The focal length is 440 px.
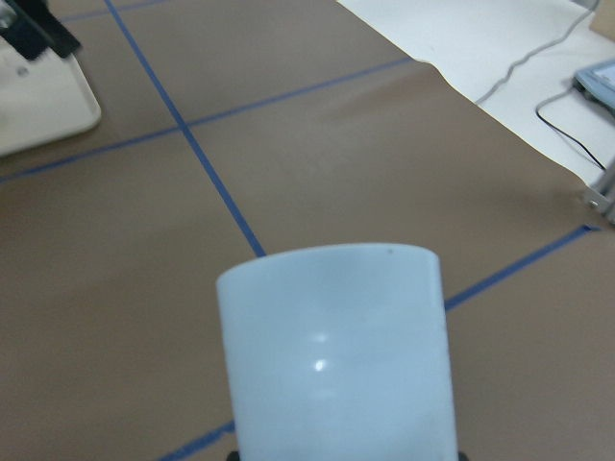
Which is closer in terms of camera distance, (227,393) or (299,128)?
(227,393)

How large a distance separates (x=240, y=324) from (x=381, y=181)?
0.437 m

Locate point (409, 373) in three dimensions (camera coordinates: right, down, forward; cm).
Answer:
(2.9, 4.2, 12.9)

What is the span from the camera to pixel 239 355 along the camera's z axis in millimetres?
141

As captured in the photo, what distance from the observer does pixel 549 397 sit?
388 millimetres

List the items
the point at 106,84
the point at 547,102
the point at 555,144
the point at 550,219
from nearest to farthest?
the point at 550,219 < the point at 106,84 < the point at 555,144 < the point at 547,102

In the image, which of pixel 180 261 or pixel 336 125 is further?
pixel 336 125

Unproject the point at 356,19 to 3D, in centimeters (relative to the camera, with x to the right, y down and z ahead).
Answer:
(8.9, -39.2, 83.1)

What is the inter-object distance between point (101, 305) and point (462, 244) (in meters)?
0.383

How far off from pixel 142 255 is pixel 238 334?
0.366 metres

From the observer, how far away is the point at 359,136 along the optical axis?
61.0cm

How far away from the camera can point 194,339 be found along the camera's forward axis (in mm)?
414

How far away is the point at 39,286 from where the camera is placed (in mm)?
447

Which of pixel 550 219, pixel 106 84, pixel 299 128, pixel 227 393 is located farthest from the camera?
pixel 106 84

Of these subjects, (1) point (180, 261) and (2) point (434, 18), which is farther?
(2) point (434, 18)

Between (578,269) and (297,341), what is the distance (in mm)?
454

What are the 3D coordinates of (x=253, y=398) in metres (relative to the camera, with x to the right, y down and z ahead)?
(-0.017, 0.052, 0.136)

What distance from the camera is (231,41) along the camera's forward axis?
2.520 feet

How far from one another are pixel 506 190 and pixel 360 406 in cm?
49.3

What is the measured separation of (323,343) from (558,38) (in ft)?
3.791

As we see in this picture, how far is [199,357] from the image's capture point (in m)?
0.404

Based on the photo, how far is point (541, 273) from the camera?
1.544ft

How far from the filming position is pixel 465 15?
1.083 m
